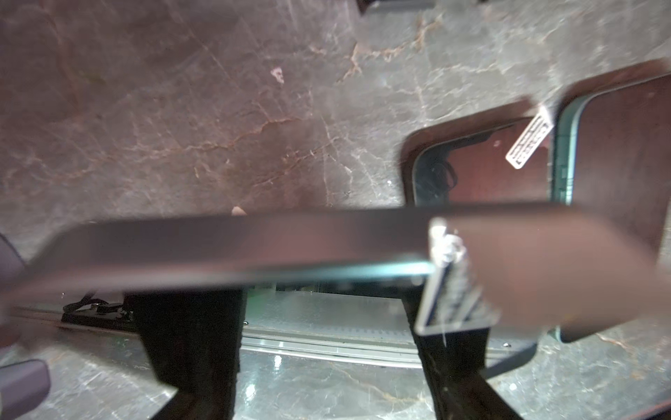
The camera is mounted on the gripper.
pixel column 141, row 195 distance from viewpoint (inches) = 3.9
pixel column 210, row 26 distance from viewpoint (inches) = 3.5
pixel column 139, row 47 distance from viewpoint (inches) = 3.4
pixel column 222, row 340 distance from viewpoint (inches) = 2.8
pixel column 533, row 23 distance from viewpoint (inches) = 4.3
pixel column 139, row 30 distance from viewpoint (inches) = 3.4
